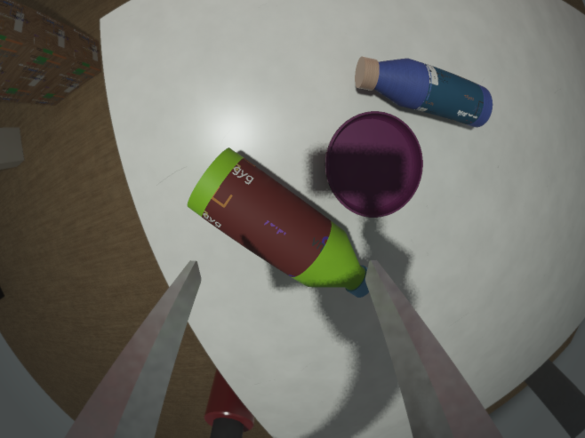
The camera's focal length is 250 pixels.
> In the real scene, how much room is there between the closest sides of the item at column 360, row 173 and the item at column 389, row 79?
about 11 mm
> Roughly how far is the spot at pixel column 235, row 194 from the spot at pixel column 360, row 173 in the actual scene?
about 125 mm
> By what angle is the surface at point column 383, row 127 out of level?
about 1°
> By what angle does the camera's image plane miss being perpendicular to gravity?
about 17°
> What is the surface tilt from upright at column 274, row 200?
about 47°
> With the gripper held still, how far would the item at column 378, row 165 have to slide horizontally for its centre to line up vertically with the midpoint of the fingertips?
about 101 mm
